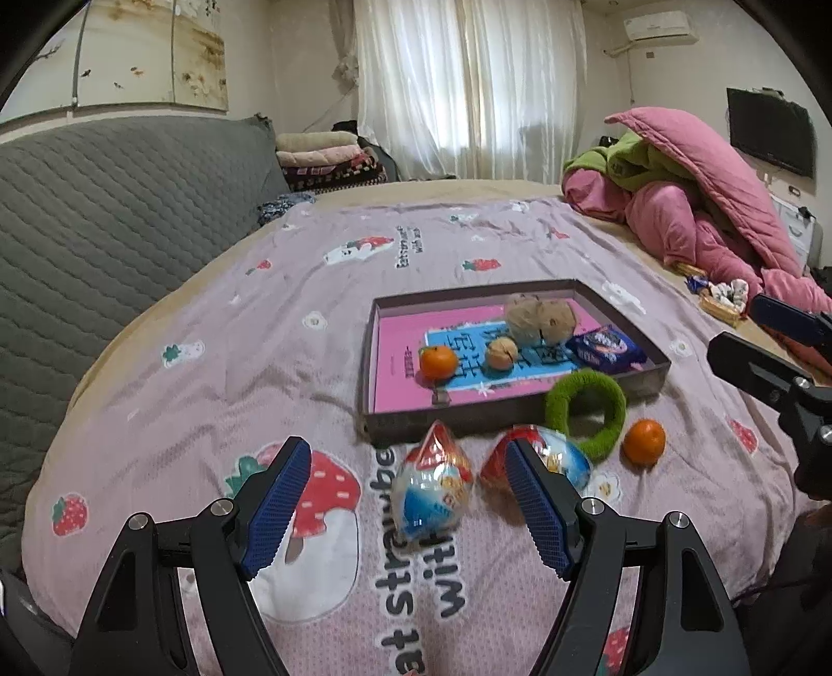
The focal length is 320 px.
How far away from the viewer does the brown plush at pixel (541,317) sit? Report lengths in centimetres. 32.1 cm
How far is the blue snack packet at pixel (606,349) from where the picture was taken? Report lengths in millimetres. 283 mm
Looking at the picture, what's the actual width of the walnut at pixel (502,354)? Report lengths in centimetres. 3.3 cm
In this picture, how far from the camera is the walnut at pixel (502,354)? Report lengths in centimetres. 30.2 cm
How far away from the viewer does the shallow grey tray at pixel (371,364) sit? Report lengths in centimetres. 32.6 cm
